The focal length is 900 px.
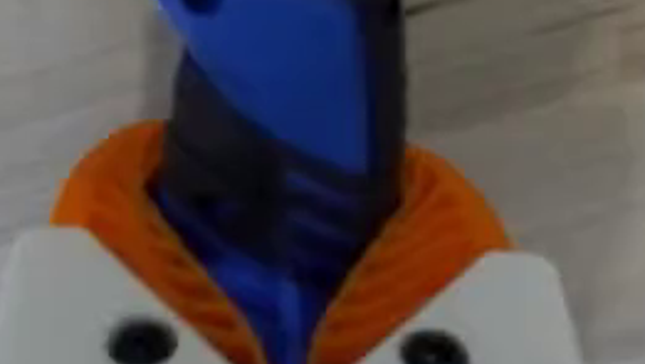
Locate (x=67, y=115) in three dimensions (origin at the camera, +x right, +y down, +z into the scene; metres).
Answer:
(-0.068, -0.018, 0.236)

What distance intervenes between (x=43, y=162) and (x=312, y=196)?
98 millimetres

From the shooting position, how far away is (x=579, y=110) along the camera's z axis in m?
0.254

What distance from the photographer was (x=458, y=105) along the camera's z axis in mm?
249

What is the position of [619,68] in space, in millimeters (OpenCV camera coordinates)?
(80, -31, 250)

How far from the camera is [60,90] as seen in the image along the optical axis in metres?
0.233

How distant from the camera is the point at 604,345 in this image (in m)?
0.291

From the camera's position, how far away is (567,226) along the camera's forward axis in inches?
10.63

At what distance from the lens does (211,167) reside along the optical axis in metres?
0.178

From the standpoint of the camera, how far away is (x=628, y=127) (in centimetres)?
25.8

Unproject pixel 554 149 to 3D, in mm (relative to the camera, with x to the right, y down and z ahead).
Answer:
(64, -9, 258)

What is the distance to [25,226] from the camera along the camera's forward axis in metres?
0.249

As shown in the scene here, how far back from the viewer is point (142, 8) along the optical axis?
0.742 feet
